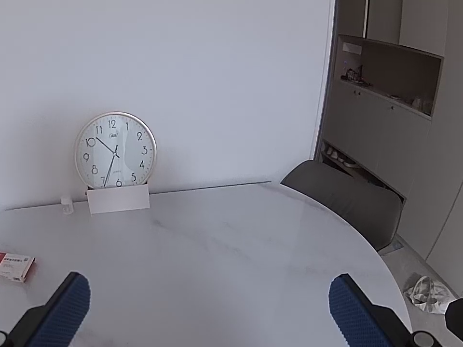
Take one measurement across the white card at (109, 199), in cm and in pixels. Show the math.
Physical span: about 19.2 cm
Edges: (87, 202), (149, 196)
Apparent span = sqrt((149 - 87)^2 + (202 - 196)^2) = 62 px
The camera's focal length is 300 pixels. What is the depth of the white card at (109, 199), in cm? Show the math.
Depth = focal length * physical span / apparent span = 300 * 19.2 / 62 = 92.9 cm
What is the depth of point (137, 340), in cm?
52.4
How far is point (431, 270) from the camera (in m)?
1.619
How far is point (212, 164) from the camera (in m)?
1.007
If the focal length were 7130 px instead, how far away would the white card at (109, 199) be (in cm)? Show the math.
Depth = focal length * physical span / apparent span = 7130 * 19.2 / 62 = 2208.0 cm
